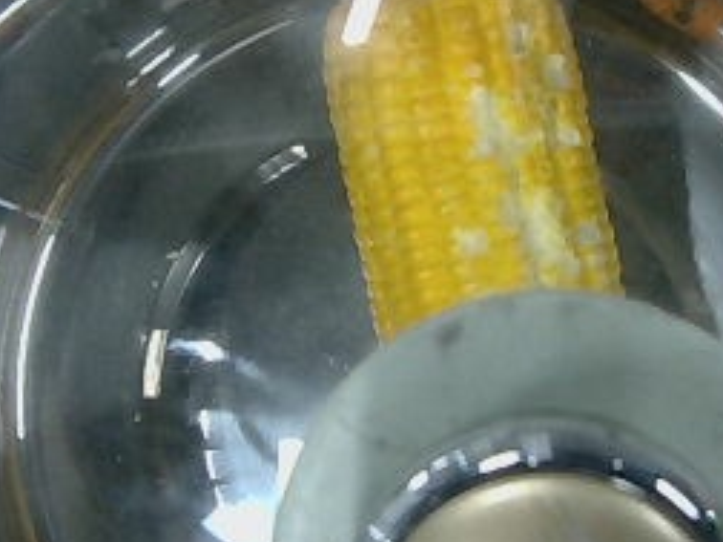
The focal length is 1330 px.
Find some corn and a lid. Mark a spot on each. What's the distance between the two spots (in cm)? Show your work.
Corn: at (457, 107), depth ≈ 25.1 cm
Lid: at (592, 147), depth ≈ 26.2 cm
Difference across the image ≈ 2.8 cm
Depth difference = 26.2 − 25.1 = 1.1 cm
Distance = √(difference across the image² + depth difference²) = √(2.8² + 1.1²) = 3.0 cm
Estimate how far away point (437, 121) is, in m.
0.25
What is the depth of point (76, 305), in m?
0.25
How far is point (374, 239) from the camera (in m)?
0.26
